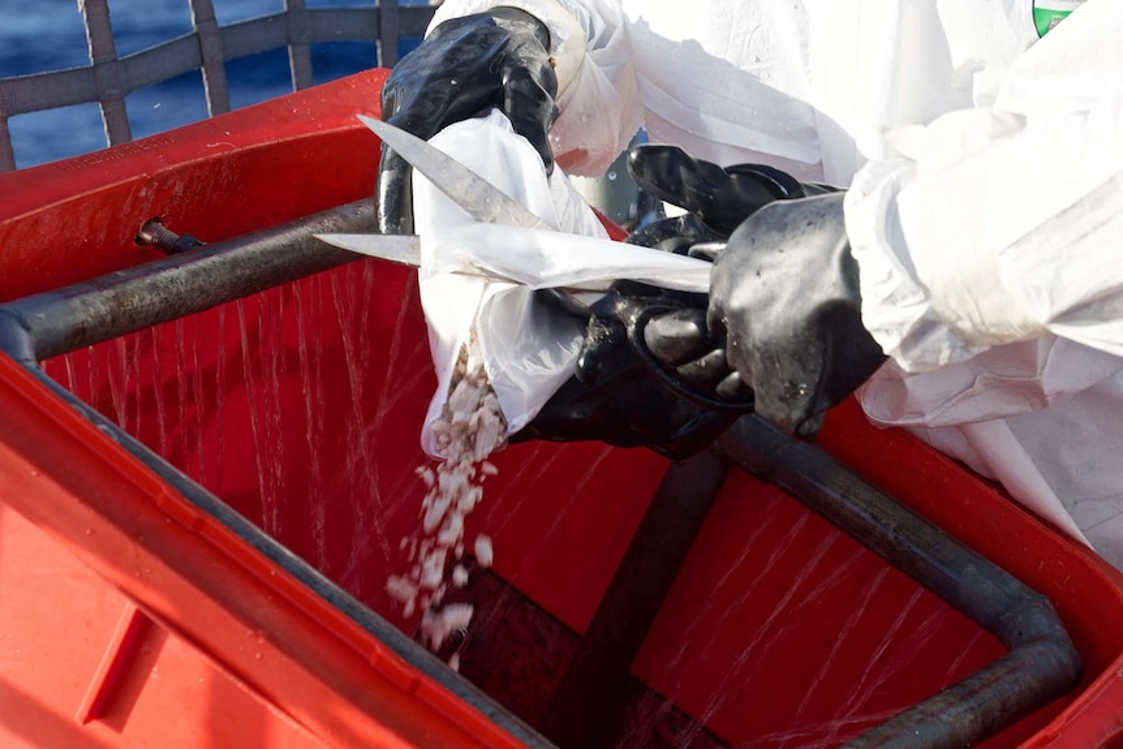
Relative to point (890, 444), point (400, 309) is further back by 24.1 cm.
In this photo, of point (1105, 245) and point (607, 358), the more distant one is point (607, 358).
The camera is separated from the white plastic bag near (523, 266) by 100.2 cm.
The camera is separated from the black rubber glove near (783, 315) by 93.1 cm.
